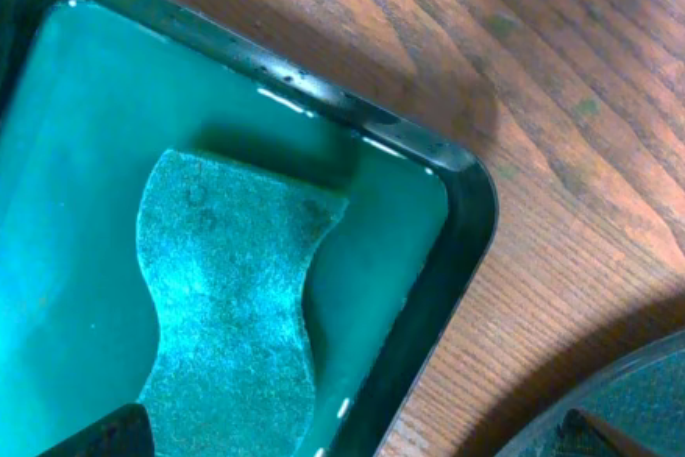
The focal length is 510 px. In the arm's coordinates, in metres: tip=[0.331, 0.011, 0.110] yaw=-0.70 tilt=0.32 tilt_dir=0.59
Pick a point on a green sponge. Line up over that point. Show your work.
Green sponge: pixel (234, 223)
Going straight down, the gripper lands at: (324, 295)
Offset right in the image ~ -0.033 m
Offset up in the image ~ 0.033 m
Image right, in the arm's axes = (cos(yaw), sin(yaw)) = (cos(-0.70), sin(-0.70)) = (0.765, -0.644)
Image up, in the arm's axes = (-sin(yaw), cos(yaw)) = (0.644, 0.765)
Move = offset right * image right + offset up * image up = -0.033 * (0.765, -0.644) + 0.033 * (0.644, 0.765) = (-0.004, 0.046) m
New position = tip + move = (0.331, 0.011) + (-0.004, 0.046) = (0.327, 0.057) m
Length of the move = sqrt((-0.004)**2 + 0.046**2) = 0.046 m
Lined up before the move (within 0.02 m)? 0.046 >= 0.02, so no
